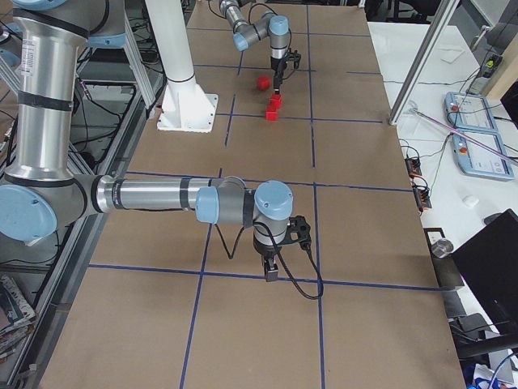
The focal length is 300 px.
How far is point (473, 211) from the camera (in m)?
1.28
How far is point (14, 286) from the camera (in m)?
1.64
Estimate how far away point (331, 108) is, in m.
1.51
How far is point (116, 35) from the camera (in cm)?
66.1
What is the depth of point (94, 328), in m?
0.92
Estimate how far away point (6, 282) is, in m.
1.64
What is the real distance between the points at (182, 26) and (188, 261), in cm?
86.4
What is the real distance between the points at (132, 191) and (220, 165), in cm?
60.8
